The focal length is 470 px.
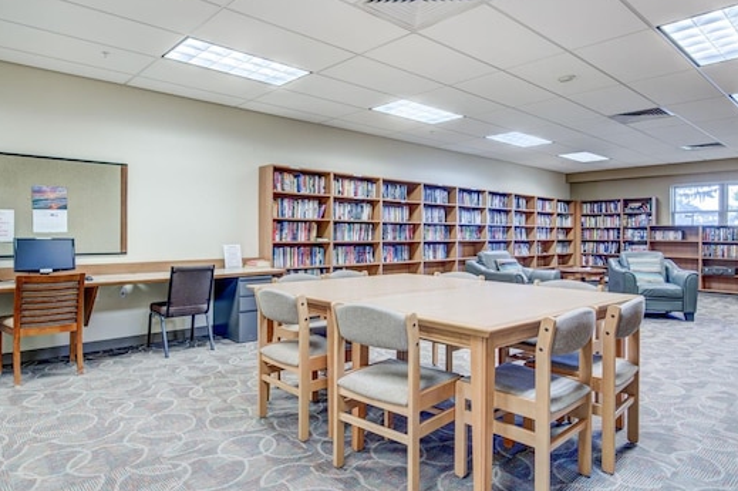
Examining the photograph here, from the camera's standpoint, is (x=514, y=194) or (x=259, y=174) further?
(x=514, y=194)

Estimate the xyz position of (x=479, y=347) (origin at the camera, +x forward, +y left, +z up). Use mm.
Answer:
(1982, -459, -425)

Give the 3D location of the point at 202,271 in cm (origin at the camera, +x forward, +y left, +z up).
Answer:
(448, 160, -24)

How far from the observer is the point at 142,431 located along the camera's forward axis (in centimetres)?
275

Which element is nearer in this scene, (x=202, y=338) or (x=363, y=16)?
(x=363, y=16)

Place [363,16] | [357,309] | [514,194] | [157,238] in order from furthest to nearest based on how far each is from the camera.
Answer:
[514,194], [157,238], [363,16], [357,309]

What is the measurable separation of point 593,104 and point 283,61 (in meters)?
3.47

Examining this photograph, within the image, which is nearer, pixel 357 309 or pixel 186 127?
pixel 357 309

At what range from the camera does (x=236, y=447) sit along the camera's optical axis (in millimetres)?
2565

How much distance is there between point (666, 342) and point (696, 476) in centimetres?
328

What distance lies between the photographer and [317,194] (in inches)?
235

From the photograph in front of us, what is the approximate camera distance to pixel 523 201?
32.2ft

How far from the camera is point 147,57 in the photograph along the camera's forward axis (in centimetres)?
388

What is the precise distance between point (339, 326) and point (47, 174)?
139 inches

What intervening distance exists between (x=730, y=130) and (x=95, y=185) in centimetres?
782

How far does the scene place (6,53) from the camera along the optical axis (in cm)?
375

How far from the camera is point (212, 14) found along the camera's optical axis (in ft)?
10.3

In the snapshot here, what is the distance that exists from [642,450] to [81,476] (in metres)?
2.87

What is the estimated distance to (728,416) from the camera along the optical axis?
10.2 ft

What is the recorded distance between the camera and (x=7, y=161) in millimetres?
3996

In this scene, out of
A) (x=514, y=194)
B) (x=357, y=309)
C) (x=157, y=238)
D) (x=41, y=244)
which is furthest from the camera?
(x=514, y=194)

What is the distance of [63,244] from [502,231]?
7.37 metres

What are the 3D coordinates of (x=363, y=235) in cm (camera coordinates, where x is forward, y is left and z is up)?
(666, 9, 14)
